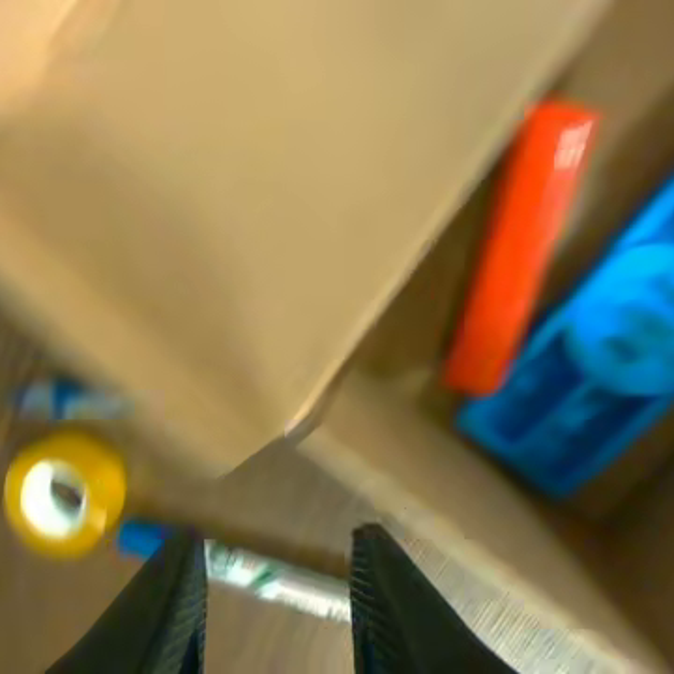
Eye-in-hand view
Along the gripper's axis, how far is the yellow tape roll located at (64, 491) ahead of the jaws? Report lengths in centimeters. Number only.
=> 15.8
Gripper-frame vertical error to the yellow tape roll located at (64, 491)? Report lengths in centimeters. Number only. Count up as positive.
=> -12.1
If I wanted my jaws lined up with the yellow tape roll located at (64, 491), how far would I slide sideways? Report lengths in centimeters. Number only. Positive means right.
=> -10.5
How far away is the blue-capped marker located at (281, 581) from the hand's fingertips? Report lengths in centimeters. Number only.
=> 19.8
